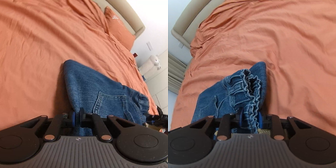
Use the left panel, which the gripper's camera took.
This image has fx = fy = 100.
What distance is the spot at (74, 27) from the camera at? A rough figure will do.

43 centimeters

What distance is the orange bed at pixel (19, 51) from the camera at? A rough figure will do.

16 centimeters

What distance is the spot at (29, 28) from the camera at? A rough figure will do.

20 centimeters

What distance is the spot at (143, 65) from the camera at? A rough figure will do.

175 centimeters

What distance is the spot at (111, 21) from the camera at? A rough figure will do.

95 centimeters

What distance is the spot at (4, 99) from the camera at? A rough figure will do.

11 centimeters

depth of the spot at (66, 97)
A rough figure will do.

19 centimeters

